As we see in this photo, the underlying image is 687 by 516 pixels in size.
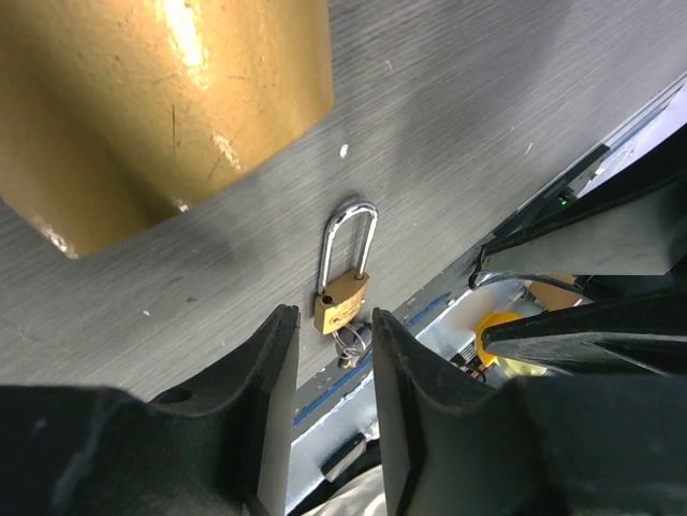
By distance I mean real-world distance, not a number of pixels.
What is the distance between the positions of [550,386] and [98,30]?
0.223 feet

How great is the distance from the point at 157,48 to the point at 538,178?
1.143ft

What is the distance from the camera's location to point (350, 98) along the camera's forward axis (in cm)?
12.4

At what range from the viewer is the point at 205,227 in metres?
0.120

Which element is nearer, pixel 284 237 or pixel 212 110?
pixel 212 110

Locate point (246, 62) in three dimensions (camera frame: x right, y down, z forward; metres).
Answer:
(-0.017, -0.034, 0.072)

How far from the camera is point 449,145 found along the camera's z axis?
0.630 feet

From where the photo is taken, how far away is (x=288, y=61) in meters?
0.079

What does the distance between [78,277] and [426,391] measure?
0.281 ft

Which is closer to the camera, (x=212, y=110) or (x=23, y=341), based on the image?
(x=212, y=110)

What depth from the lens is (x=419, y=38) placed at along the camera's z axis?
0.127m

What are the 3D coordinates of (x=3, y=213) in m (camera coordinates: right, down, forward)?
(-0.065, -0.009, 0.079)

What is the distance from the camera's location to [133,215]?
0.257ft

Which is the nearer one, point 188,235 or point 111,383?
point 188,235

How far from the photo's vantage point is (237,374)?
3.32 inches

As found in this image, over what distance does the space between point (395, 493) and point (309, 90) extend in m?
0.084

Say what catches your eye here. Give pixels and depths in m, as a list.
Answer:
- long silver shackle (326, 251): 0.175 m

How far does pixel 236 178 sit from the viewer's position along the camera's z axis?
90mm
